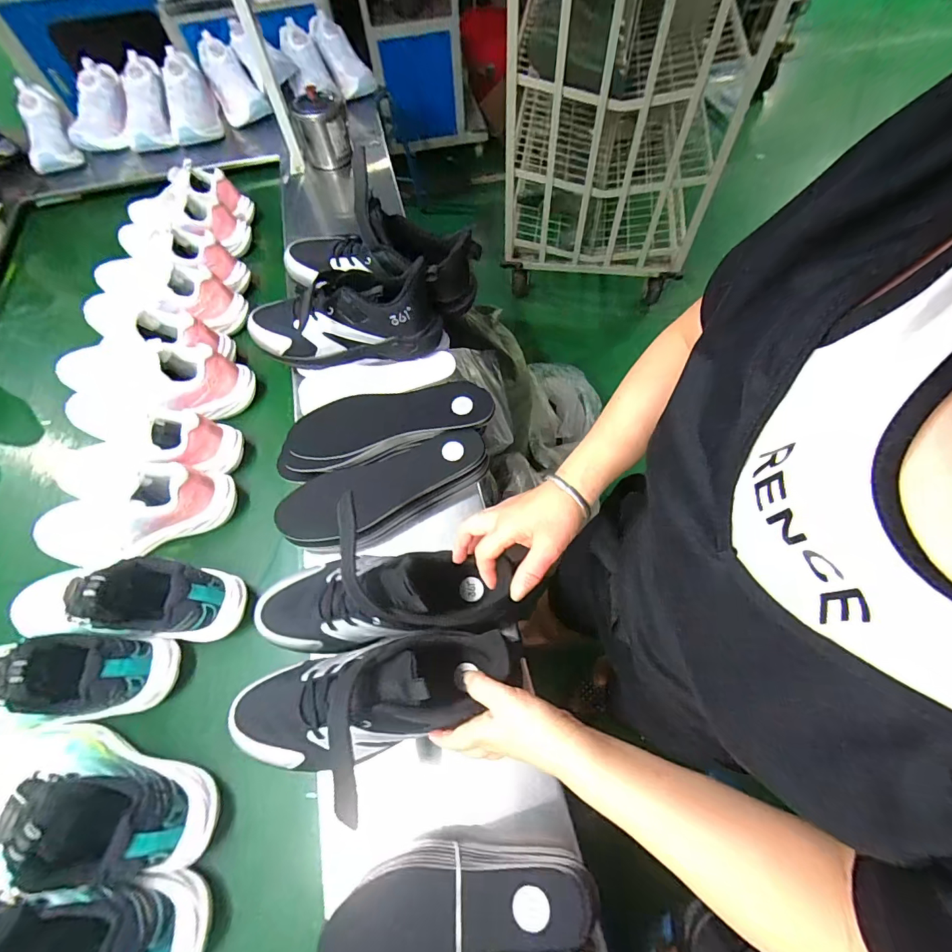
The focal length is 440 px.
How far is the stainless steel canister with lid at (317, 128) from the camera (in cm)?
92.7
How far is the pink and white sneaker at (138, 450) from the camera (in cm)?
59.0
